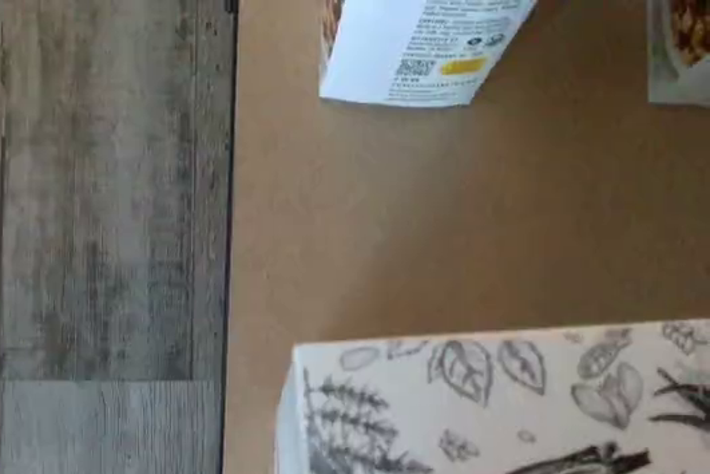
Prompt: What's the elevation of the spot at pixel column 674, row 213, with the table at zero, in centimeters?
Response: 0.0 centimetres

